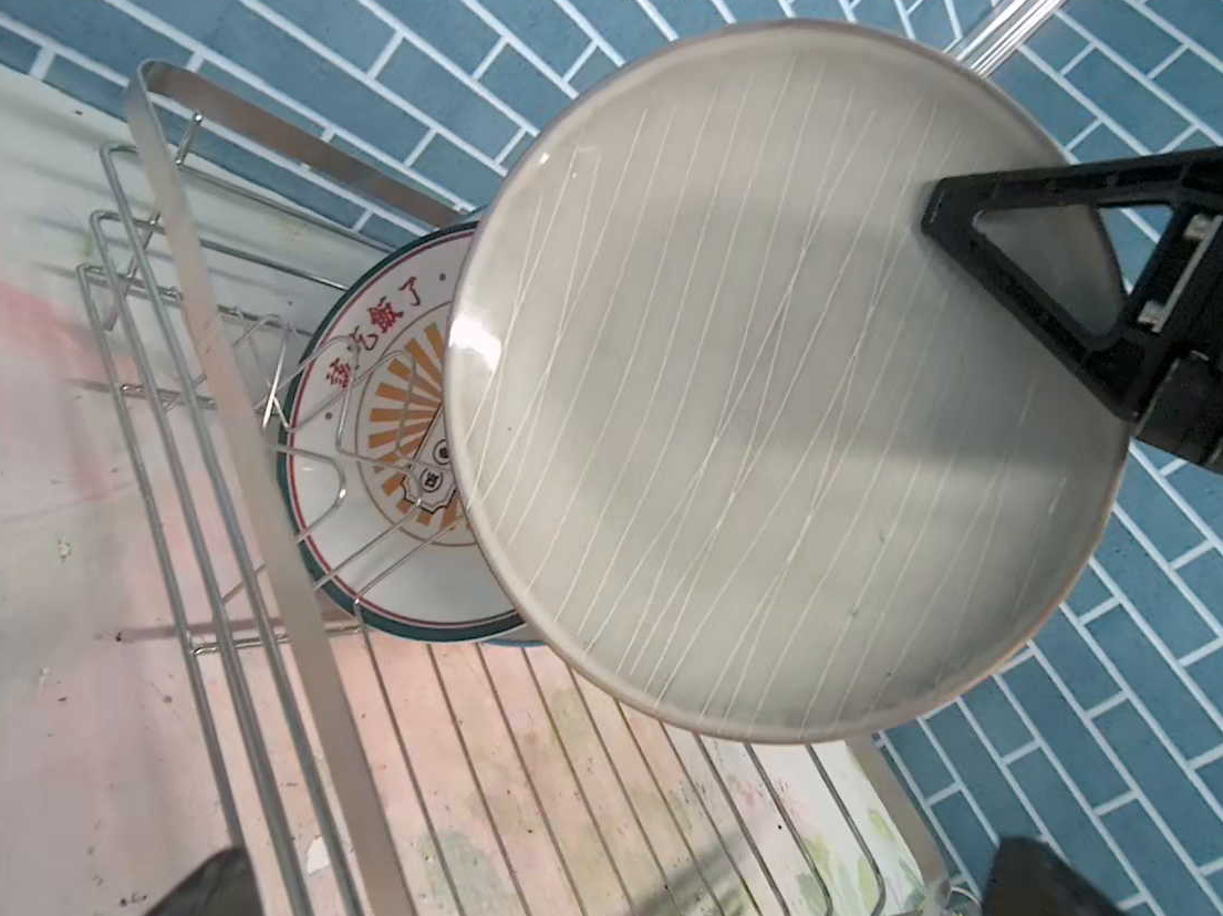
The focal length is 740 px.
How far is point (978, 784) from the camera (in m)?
0.691
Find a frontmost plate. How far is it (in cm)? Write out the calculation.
Location: (395, 560)
Endpoints: (366, 274), (410, 637)
Apparent span = √((410 − 366)² + (637 − 274)²) = 366 px
Real span ≈ 16.4 cm
Distance = focal length × real span / apparent span = 740 × 16.4 / 366 = 33.2 cm
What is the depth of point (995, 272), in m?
0.197
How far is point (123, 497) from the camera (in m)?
0.294
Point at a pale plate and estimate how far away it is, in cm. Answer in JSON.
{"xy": [786, 462], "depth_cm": 22.9}
